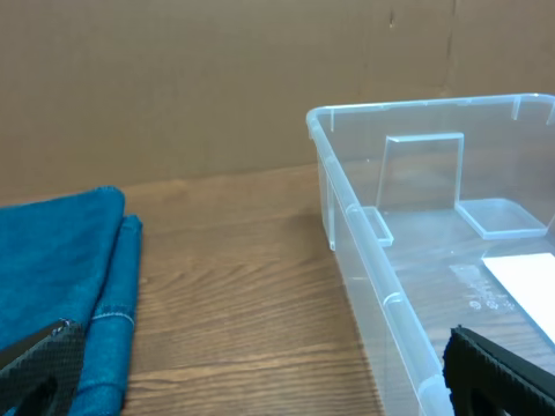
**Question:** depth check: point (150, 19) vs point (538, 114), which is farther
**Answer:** Point (150, 19).

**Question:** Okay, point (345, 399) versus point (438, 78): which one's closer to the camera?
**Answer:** Point (345, 399).

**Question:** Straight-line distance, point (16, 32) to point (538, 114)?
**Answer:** 64.9 cm.

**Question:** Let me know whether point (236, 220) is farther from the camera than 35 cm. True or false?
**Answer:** True.

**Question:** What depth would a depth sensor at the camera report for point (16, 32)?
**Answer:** 48.4 cm.

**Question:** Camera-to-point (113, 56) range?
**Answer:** 51.6 cm.

